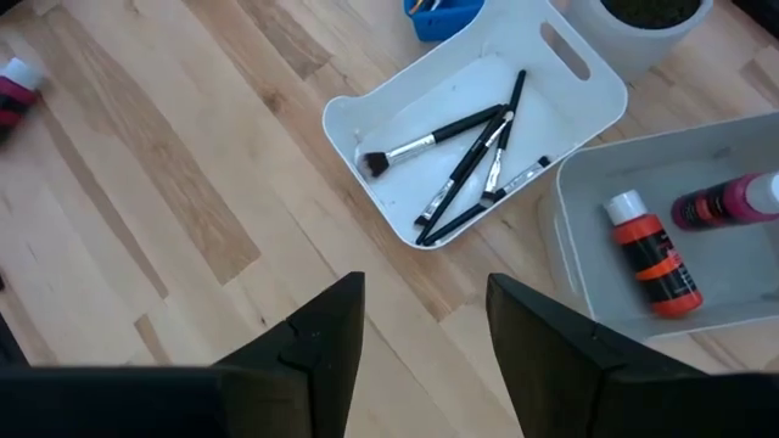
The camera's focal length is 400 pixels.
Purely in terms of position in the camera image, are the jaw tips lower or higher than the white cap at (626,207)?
The jaw tips are lower in the camera image.
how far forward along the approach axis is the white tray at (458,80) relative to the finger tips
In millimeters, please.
300 mm more.
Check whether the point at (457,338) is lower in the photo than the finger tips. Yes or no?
Yes.
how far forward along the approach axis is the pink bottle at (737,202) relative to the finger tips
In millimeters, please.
159 mm more.
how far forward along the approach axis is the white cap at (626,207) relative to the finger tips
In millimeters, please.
204 mm more.
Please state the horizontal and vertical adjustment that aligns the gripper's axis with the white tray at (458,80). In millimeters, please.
Aligning the claw with the white tray at (458,80) in gripper coordinates takes 53 mm right and 49 mm up.
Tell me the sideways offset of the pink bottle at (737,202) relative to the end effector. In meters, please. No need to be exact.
Roughly 0.23 m right for the pink bottle at (737,202).
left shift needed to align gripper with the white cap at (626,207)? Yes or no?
No
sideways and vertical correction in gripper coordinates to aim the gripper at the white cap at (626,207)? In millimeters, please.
The sideways and vertical offset from the gripper's axis to the white cap at (626,207) is 179 mm right and 44 mm down.
